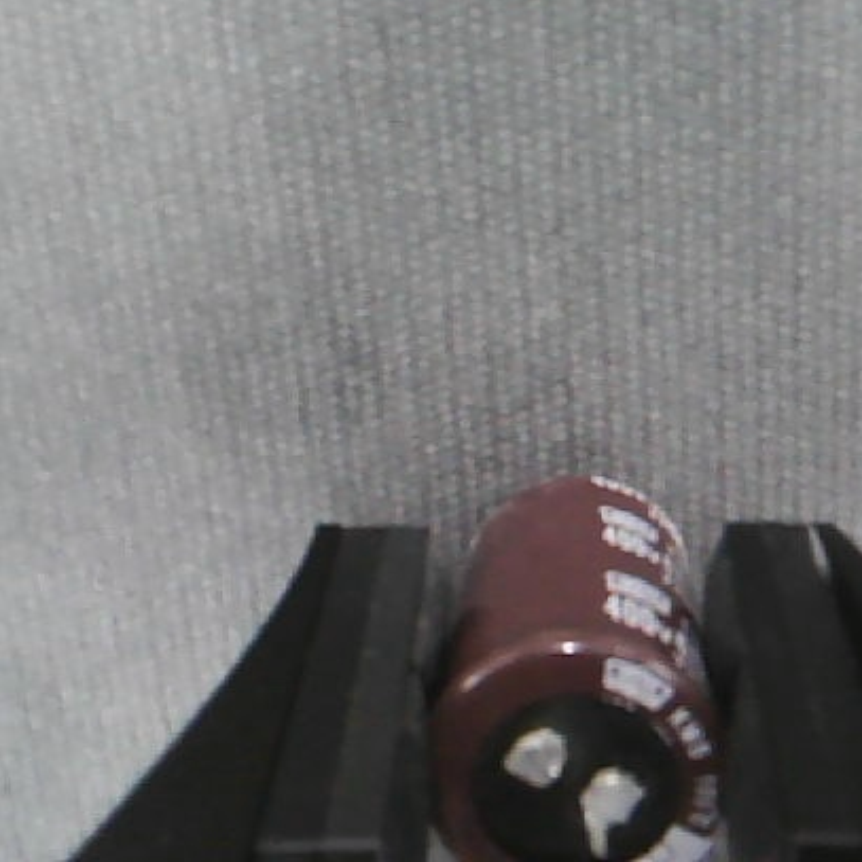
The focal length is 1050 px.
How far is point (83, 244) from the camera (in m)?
0.14
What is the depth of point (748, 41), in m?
0.13
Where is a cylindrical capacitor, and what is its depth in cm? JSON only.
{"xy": [577, 746], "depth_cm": 9.3}
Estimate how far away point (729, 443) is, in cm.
14.1
